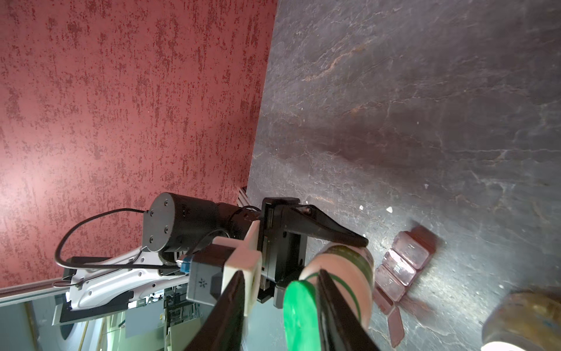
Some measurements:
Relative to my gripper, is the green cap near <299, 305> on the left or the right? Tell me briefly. The lateral correction needed for the green cap near <299, 305> is to the right.
